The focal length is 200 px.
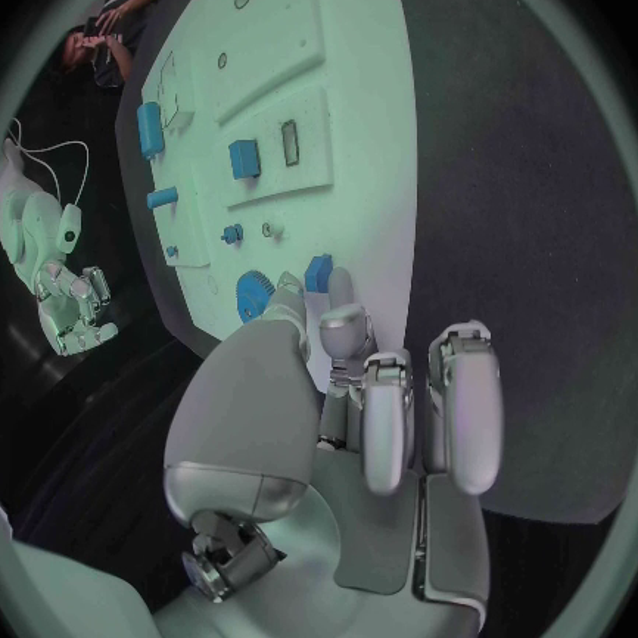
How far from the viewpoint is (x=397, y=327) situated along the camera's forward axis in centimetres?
16.3

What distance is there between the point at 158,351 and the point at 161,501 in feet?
2.173

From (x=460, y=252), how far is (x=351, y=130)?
97mm

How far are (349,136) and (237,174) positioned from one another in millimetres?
88

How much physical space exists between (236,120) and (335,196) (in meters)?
0.110

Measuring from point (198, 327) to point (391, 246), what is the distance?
39.7 centimetres

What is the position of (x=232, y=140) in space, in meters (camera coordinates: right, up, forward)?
(-0.079, 0.133, 0.151)

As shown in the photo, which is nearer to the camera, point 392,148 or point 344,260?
point 392,148

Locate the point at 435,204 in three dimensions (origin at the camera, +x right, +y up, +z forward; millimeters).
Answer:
(76, 60, 112)

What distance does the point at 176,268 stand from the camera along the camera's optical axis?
33.3 centimetres

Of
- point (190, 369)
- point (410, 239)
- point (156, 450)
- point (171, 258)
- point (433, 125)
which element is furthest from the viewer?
point (190, 369)

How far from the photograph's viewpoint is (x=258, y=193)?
16.3 cm

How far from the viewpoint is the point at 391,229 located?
0.133m

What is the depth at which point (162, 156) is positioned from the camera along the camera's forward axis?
0.702 feet

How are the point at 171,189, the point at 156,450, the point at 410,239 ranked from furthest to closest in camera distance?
the point at 156,450, the point at 171,189, the point at 410,239

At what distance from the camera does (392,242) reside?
137 millimetres

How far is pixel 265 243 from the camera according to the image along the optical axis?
0.639ft

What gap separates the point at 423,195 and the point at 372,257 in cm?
5.3

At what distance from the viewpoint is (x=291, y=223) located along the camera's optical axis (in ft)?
0.558

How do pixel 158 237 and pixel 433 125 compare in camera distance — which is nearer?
pixel 433 125

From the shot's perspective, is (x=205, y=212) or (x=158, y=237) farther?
(x=158, y=237)

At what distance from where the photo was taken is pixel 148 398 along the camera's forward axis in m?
0.642

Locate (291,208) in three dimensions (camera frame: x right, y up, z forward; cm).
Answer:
(-2.3, 7.6, 16.4)
